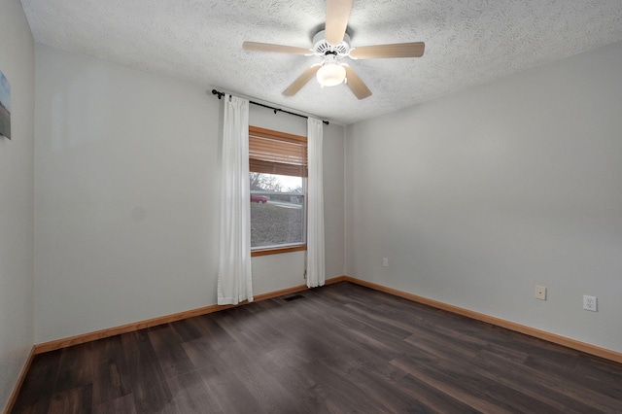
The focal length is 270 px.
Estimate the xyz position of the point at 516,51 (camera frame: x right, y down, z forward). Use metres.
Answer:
(1.73, -1.31, 2.26)

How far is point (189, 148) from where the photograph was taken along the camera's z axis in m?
2.89

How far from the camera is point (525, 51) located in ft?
7.41

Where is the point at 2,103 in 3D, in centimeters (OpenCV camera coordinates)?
(-162, -54, 140)

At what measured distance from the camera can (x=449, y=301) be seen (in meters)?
3.12

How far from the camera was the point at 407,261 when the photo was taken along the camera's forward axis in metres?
3.54

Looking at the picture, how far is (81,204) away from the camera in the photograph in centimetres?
233

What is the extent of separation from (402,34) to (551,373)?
271 cm

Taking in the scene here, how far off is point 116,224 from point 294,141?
7.68 ft

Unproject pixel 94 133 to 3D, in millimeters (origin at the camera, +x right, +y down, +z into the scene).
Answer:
(-1930, -655, 2393)

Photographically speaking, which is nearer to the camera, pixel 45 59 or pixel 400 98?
pixel 45 59

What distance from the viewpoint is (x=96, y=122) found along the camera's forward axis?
240 centimetres

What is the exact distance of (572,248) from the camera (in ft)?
7.61

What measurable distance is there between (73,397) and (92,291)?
940 mm

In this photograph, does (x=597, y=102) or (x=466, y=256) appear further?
(x=466, y=256)

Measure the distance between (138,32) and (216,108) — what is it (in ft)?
3.49

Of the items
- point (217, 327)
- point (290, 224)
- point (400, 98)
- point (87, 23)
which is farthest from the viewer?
point (290, 224)

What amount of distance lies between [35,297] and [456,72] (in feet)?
13.7

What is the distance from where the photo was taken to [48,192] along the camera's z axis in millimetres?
2201

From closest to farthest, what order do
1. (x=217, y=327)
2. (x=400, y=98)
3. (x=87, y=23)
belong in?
1. (x=87, y=23)
2. (x=217, y=327)
3. (x=400, y=98)

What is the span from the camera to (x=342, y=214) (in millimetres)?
4418

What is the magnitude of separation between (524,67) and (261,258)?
3.43 m

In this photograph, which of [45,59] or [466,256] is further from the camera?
[466,256]
